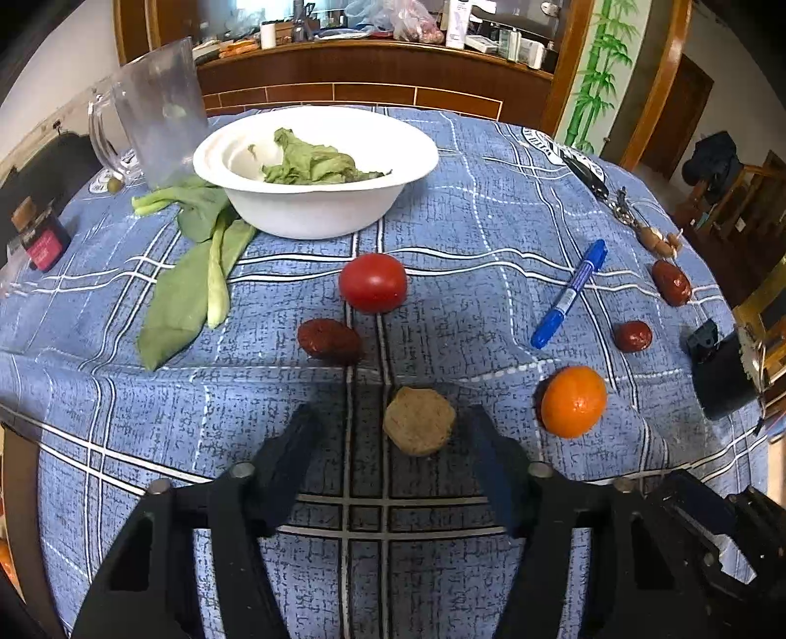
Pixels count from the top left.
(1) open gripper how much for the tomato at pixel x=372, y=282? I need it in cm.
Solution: ~3.2 cm.
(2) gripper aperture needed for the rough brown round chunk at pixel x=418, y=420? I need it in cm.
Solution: ~2.6 cm.
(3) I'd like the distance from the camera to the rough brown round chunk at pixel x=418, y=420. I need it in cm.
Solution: ~11.1 cm.
